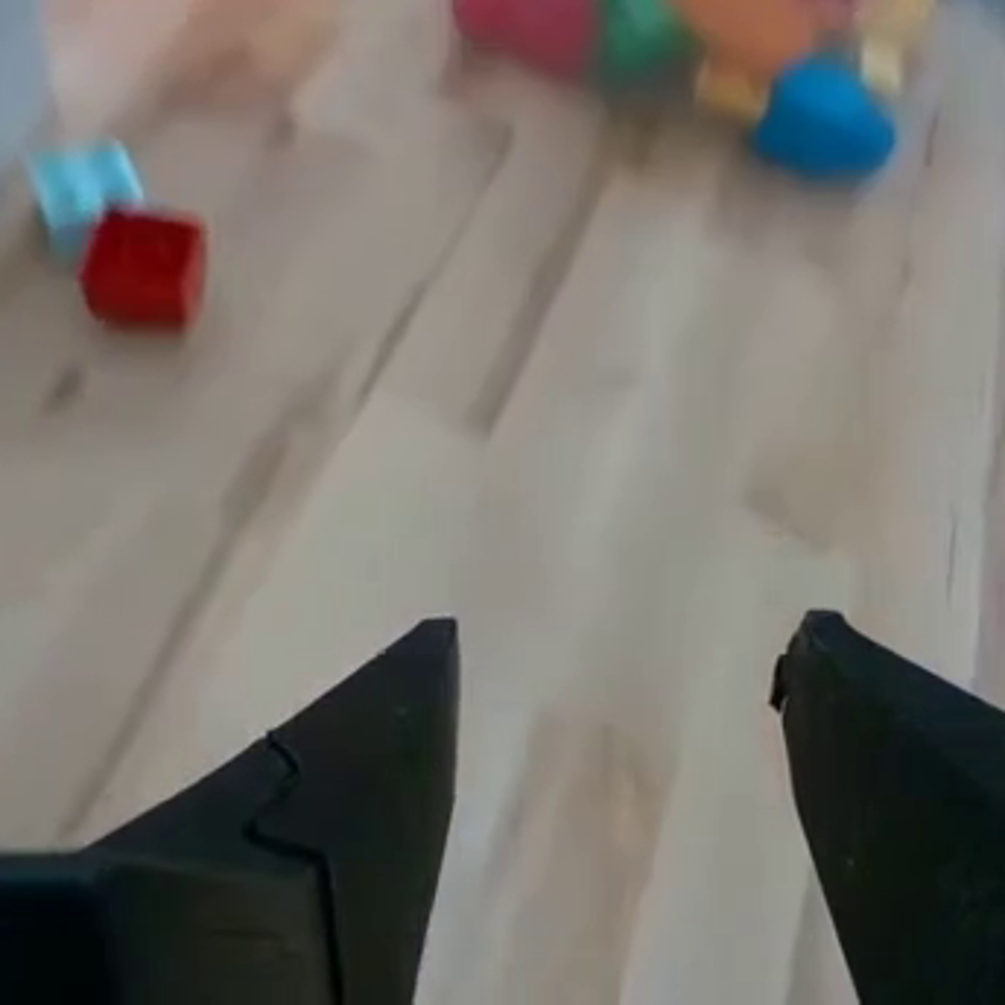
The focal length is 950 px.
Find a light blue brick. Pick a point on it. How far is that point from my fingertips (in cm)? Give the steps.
Where the fingertips would meet: at (621, 653), depth ≈ 11.0 cm
Light blue brick: at (89, 182), depth ≈ 31.2 cm
Forward = object depth − fingertip depth = 31.2 − 11.0 = 20.2 cm
Right of the fingertips ≈ -15.8 cm
Down from the fingertips ≈ -12.1 cm
Straight-line distance = √(forward² + right² + down²) = √(20.2² + (-15.8)² + (-12.1)²) = 28.4 cm
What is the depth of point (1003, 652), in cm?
31.8
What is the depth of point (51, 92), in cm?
34.9
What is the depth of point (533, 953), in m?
0.24
